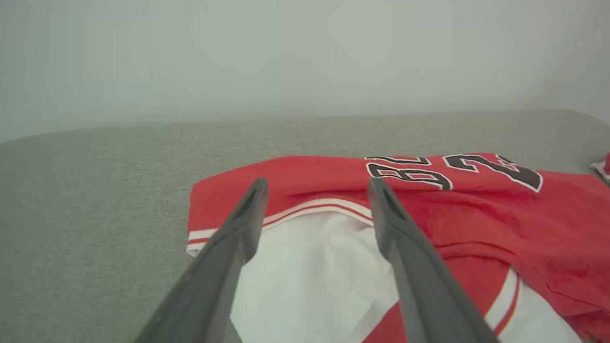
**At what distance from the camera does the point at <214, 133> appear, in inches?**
12.1 in

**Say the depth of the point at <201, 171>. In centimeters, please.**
25.1 cm

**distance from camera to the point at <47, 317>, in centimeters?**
15.9 cm

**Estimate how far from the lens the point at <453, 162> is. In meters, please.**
0.216 m

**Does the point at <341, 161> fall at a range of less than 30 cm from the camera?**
yes

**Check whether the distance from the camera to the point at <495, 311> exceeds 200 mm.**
no

